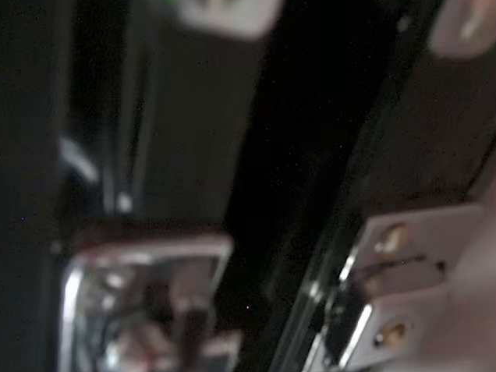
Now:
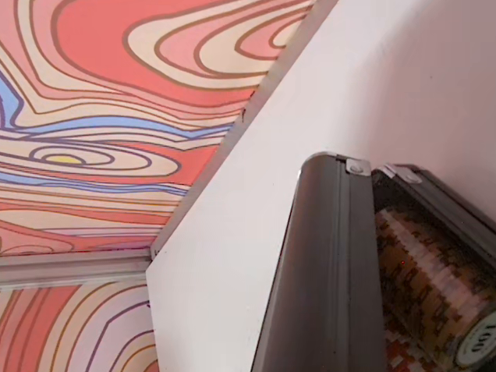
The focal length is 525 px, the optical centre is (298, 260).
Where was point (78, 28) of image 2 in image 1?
out of view
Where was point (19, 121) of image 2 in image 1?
out of view
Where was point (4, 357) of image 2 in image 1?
out of view
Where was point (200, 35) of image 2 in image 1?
out of view
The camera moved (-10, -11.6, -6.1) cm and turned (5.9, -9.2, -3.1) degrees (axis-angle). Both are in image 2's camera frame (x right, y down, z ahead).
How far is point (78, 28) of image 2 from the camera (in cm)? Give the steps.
Match in image 1: out of view, so can't triangulate
Estimated depth ≈ 36.9 cm
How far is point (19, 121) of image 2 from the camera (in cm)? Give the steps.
Match in image 1: out of view, so can't triangulate
Estimated depth ≈ 45.7 cm
